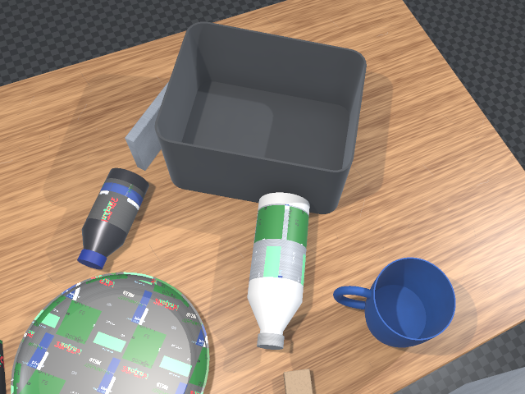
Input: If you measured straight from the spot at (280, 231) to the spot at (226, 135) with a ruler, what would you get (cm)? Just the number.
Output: 19.1
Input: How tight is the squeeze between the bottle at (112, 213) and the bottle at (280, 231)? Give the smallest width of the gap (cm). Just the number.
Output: 14.2
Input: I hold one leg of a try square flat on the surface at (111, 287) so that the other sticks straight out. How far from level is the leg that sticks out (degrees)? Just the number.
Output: 62
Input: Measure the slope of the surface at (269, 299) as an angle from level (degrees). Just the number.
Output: 31
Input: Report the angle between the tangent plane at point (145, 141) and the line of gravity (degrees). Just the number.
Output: 0
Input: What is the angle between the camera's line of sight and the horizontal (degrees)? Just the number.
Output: 65
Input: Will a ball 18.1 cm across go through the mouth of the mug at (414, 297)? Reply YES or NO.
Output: NO
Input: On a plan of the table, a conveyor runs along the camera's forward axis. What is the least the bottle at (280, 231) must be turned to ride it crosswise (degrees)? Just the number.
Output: 84
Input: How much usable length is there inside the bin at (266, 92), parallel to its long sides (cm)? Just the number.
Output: 22.5
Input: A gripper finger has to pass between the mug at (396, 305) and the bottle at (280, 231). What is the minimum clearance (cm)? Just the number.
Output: 3.6
